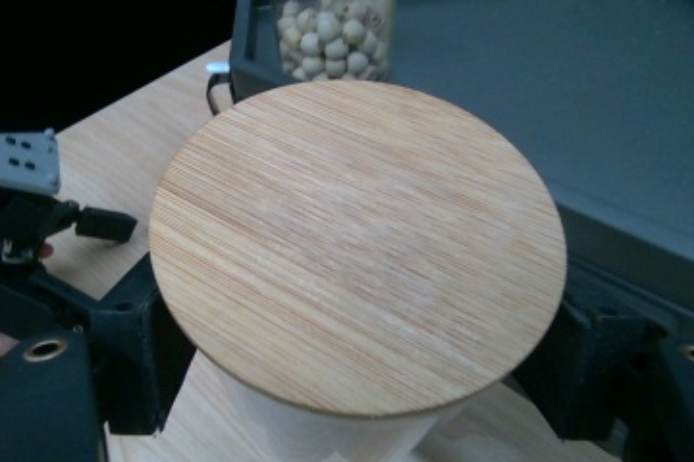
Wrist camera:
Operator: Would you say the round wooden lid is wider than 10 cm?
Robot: no
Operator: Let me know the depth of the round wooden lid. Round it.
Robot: Approximately 7 cm.
